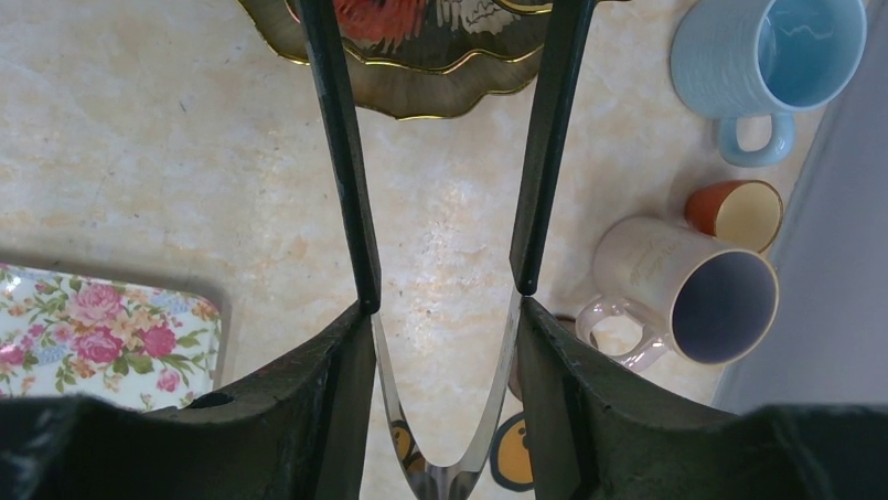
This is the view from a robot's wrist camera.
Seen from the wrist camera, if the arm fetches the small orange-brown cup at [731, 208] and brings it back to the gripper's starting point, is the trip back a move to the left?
yes
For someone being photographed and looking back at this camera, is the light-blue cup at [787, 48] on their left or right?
left
